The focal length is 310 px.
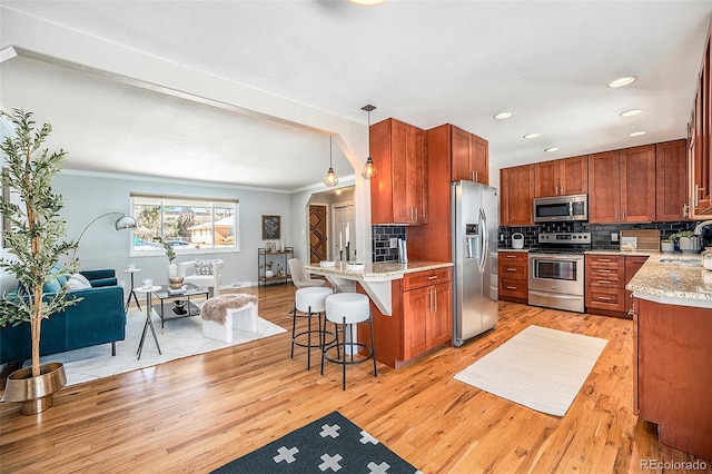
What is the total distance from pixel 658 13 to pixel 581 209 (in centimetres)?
382

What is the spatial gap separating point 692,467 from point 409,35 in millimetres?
2841

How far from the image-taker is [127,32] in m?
1.86

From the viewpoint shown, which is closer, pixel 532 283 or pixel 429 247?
pixel 429 247

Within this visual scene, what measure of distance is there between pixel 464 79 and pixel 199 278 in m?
5.11

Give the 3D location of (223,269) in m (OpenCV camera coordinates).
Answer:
(-3.14, 0.78, 7.30)

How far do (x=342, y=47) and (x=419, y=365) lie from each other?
271 cm

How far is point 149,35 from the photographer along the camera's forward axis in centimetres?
188

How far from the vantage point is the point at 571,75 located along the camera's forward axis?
2.43m

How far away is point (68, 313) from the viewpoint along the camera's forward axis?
292cm

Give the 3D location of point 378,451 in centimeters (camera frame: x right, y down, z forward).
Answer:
(13, 122, 176)

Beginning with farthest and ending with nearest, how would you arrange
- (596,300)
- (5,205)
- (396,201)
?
(596,300) → (396,201) → (5,205)

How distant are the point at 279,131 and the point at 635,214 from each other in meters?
5.21

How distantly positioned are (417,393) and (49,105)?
4.14 meters

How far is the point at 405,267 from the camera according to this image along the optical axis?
3027mm

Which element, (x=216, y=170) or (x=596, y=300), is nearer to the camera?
(x=596, y=300)

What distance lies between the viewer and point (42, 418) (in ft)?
7.11

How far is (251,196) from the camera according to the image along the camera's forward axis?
25.3ft

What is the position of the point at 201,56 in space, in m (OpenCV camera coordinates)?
(-1.05, -1.24, 2.11)

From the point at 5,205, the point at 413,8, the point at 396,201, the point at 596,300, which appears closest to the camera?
the point at 413,8

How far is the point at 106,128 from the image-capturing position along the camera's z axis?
11.4ft

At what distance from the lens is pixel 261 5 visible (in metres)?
1.64

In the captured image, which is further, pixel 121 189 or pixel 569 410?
pixel 121 189
